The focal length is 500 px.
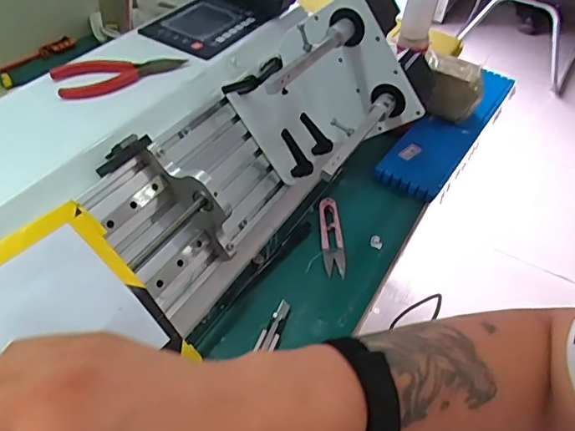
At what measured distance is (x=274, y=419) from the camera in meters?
0.244

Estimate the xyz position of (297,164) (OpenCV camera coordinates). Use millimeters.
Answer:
(10, -50, 504)

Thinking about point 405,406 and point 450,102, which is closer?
point 405,406

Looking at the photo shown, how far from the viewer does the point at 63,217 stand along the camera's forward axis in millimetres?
342

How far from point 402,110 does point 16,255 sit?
0.363 metres

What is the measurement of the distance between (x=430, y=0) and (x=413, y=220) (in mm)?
252

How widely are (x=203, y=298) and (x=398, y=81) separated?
273 mm

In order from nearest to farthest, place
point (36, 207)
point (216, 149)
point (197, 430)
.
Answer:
point (197, 430) < point (36, 207) < point (216, 149)

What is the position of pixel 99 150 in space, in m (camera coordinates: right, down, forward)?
(-0.152, -0.052, 0.407)

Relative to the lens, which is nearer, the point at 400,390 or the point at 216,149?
the point at 400,390

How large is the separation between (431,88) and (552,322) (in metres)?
0.348

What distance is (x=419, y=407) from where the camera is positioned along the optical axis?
0.295 m

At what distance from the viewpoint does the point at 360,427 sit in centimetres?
27.2

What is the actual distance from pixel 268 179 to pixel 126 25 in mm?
282

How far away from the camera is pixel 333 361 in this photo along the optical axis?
29.1 cm

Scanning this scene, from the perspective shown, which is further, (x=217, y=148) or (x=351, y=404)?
(x=217, y=148)

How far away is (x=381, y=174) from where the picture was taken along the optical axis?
1.979ft

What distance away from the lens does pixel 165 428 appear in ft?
0.720

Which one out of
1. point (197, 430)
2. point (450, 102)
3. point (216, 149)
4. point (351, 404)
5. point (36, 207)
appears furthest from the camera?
point (450, 102)

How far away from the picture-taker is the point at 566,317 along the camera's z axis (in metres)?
0.374

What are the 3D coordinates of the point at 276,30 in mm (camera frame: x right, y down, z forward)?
(-13, -205, 559)

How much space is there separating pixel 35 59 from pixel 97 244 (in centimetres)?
54.1

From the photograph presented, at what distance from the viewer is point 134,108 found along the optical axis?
44.6 centimetres
